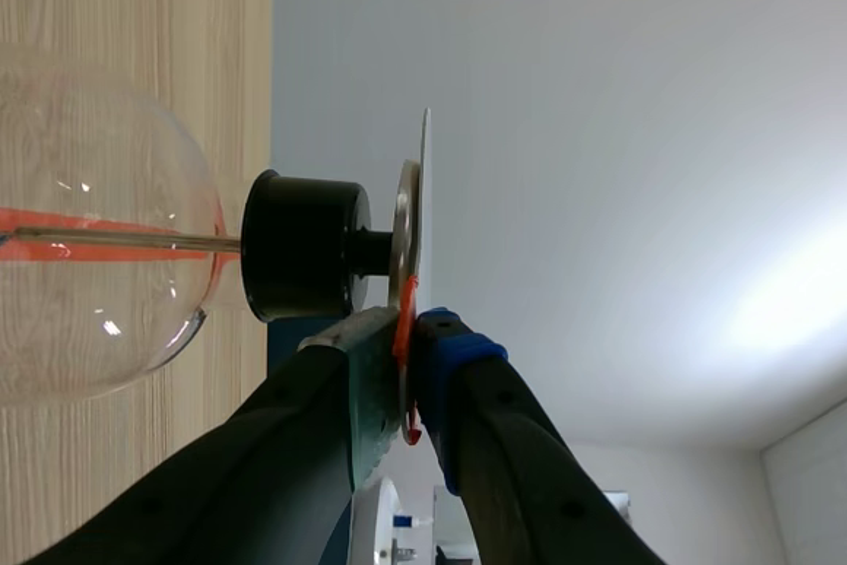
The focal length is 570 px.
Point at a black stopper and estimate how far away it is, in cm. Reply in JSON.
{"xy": [311, 253], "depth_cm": 13.5}
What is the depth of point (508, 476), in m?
0.072
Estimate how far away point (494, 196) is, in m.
1.380
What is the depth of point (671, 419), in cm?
256.5
